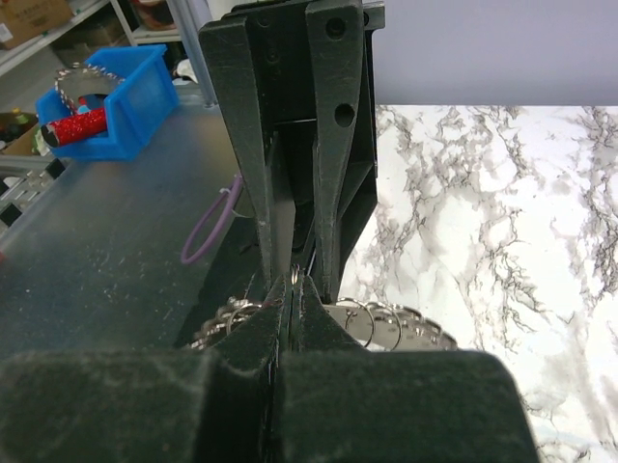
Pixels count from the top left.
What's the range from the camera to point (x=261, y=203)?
about 16.2 centimetres
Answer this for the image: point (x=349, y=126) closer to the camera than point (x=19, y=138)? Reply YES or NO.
YES
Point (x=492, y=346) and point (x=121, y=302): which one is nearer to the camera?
point (x=492, y=346)
